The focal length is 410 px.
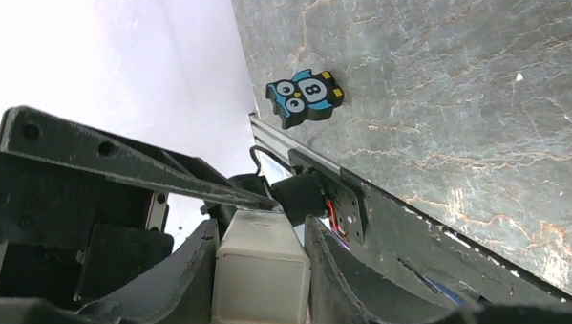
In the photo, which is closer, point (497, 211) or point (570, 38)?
point (570, 38)

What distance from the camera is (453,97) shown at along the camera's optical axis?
0.280m

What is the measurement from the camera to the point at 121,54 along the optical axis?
677mm

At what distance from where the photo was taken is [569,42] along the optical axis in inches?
7.84

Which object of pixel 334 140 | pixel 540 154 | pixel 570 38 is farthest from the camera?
pixel 334 140

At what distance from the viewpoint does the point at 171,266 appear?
0.095 m

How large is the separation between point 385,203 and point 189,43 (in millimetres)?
471

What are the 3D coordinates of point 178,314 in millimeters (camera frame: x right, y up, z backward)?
(-20, -28, -74)

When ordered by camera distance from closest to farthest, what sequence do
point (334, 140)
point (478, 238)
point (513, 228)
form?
1. point (513, 228)
2. point (478, 238)
3. point (334, 140)

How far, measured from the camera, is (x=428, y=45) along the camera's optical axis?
28.6 cm

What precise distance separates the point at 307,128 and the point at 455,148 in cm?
26.8

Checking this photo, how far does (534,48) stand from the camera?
8.52 inches

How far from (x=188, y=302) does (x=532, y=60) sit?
0.215 meters

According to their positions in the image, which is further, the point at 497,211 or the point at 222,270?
the point at 497,211

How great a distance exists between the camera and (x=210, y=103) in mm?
756

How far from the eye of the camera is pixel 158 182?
0.185m

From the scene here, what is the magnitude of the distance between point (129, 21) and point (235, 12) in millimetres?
173

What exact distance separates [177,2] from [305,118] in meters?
0.405

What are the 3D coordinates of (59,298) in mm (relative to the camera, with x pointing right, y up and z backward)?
(-109, -66, -190)

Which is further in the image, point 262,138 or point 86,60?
point 262,138

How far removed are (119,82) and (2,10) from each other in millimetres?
192

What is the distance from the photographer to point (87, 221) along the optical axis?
198mm

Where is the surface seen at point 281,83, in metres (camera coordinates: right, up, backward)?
(-0.005, 0.078, -0.419)
